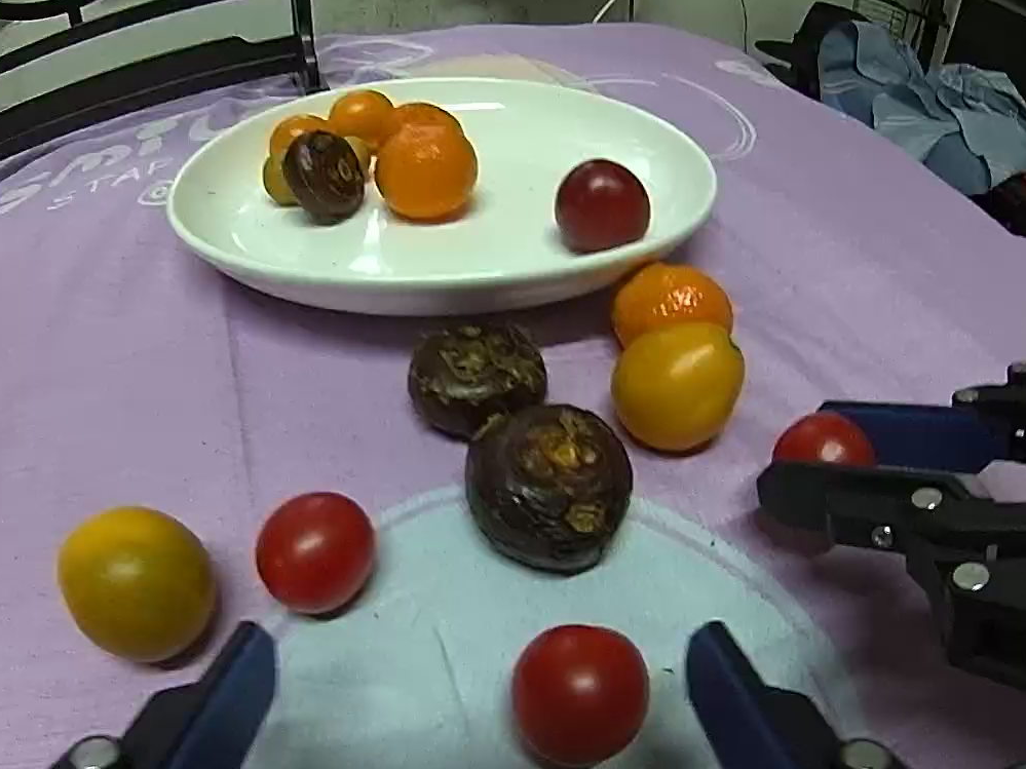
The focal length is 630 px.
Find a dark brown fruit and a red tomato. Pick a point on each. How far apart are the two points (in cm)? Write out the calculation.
Dark brown fruit: pixel (549, 472), depth ≈ 15.6 cm
Red tomato: pixel (315, 546), depth ≈ 14.5 cm
Difference across the image ≈ 5.9 cm
Depth difference = 15.6 - 14.5 = 1.1 cm
Straight-line distance = √(difference across the image² + depth difference²) = √(5.9² + 1.1²) = 6.0 cm
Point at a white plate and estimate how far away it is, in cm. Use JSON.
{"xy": [327, 255], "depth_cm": 25.3}
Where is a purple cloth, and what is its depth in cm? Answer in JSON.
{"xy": [7, 404], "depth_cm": 19.9}
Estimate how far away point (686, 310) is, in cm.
19.7
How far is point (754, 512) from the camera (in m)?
0.18
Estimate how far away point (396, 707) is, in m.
0.14
